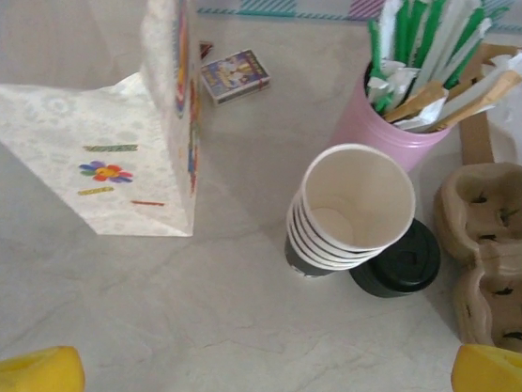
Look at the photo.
1. Is the white paper bag at <114, 149> on the gripper's line, within 2 inches?
Nope
2. The white paper bag at <114, 149>: still ahead of the fingertips after they advance 5.2 inches in the direction they face?
Yep
